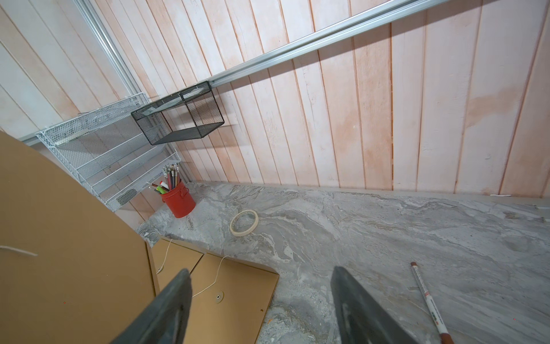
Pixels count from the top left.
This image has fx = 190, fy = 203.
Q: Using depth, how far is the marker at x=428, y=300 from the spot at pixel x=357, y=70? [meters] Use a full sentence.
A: The segment joining the marker at x=428, y=300 and the spot at pixel x=357, y=70 has a length of 0.421m.
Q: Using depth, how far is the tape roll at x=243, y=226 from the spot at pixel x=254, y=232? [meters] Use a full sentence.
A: The segment joining the tape roll at x=243, y=226 and the spot at pixel x=254, y=232 has a length of 0.048m.
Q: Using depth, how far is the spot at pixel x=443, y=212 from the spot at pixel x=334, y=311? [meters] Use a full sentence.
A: The segment joining the spot at pixel x=443, y=212 and the spot at pixel x=334, y=311 has a length of 0.298m.
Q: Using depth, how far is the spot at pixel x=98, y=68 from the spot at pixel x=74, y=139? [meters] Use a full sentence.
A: The segment joining the spot at pixel x=98, y=68 and the spot at pixel x=74, y=139 has a length of 0.308m.
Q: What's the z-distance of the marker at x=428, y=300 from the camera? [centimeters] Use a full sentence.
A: The estimated depth of the marker at x=428, y=300 from the camera is 29.1cm.
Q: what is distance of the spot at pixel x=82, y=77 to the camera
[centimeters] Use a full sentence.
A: In camera coordinates, the spot at pixel x=82, y=77 has a depth of 72.6cm.
